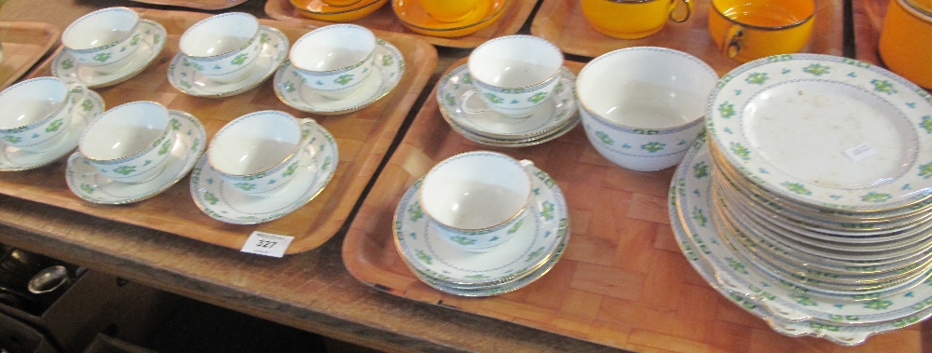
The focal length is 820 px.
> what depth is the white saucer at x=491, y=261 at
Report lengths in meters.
From the viewpoint of this photo, the white saucer at x=491, y=261 is 0.652 meters away.
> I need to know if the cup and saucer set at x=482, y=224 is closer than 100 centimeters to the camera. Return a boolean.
True
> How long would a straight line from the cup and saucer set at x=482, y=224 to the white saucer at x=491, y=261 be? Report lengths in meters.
The estimated distance from the white saucer at x=491, y=261 to the cup and saucer set at x=482, y=224 is 0.050 meters.
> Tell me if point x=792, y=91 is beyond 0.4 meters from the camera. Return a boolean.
True
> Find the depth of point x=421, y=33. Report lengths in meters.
The distance between the lens and point x=421, y=33 is 0.933 meters.
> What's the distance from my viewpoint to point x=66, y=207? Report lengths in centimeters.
The estimated depth of point x=66, y=207 from the camera is 77.3 centimeters.
